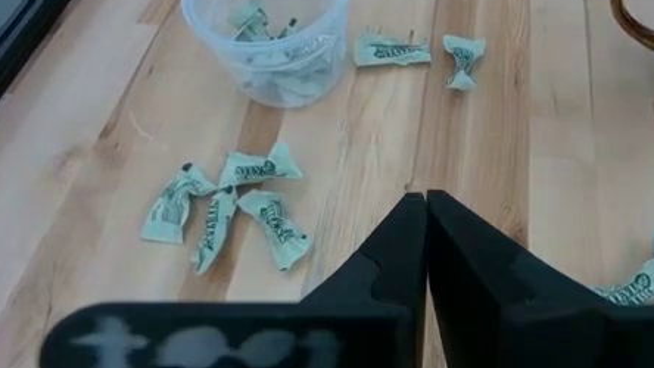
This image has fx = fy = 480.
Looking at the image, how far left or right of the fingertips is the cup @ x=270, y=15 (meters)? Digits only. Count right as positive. -0.100
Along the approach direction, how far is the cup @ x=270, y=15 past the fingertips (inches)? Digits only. 10.9
